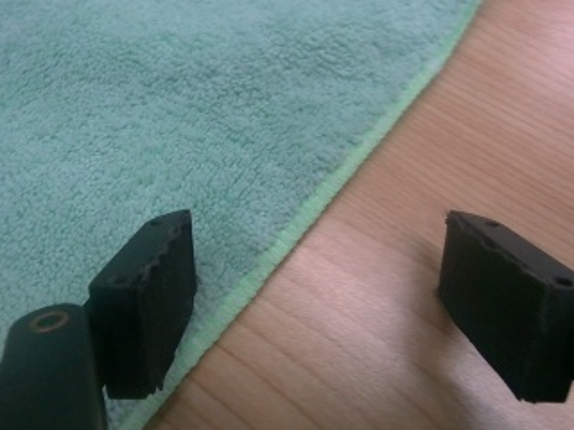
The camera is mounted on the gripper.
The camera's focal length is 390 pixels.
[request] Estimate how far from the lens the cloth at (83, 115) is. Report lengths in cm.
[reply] 11.5 cm
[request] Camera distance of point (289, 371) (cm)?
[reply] 9.8 cm
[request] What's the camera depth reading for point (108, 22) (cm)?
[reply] 13.2 cm
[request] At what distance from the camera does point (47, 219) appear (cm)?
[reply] 10.0 cm
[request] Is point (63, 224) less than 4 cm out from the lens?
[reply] No
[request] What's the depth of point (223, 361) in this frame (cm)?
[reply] 10.0 cm
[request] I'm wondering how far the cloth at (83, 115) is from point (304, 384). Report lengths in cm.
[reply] 9.8 cm
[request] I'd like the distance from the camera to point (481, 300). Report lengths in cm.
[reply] 7.7 cm
